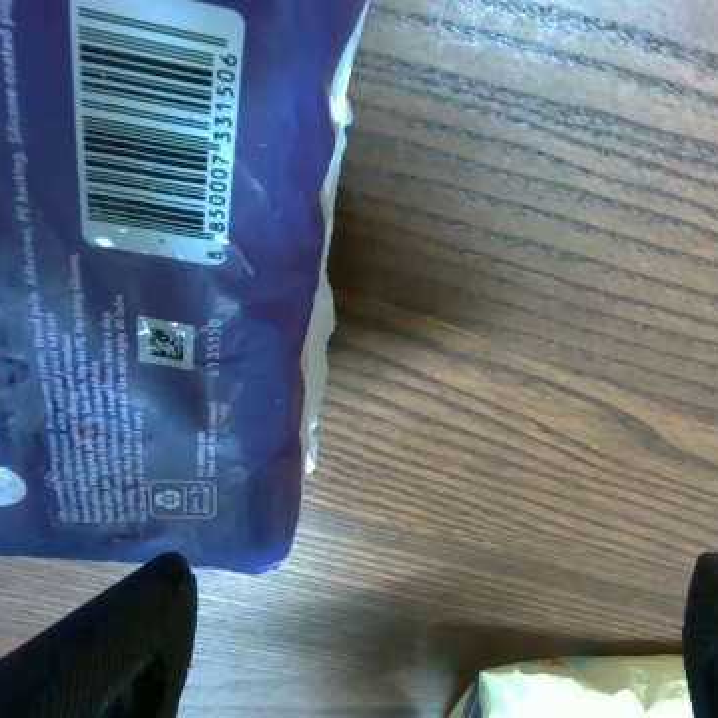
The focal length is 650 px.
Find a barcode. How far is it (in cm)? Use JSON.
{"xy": [154, 48], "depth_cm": 7.4}
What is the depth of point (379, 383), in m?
0.174
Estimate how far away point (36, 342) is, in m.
0.092
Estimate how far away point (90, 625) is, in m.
0.071
